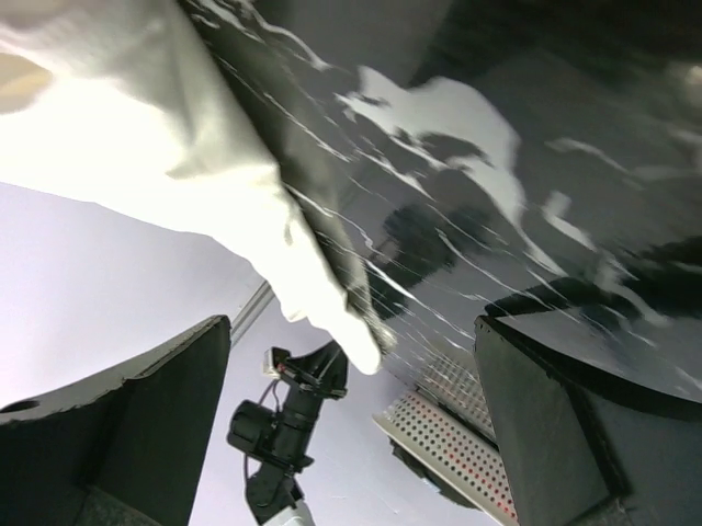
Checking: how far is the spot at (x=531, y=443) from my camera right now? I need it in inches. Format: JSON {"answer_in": 4.0}
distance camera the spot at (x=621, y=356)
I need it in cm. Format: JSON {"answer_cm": 10.4}
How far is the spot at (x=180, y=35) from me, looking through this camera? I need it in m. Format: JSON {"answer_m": 0.103}
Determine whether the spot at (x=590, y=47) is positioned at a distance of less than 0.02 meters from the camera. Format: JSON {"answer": false}
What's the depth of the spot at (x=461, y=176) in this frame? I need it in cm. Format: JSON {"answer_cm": 8.4}
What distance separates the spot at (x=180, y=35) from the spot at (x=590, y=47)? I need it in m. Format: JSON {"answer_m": 0.095}
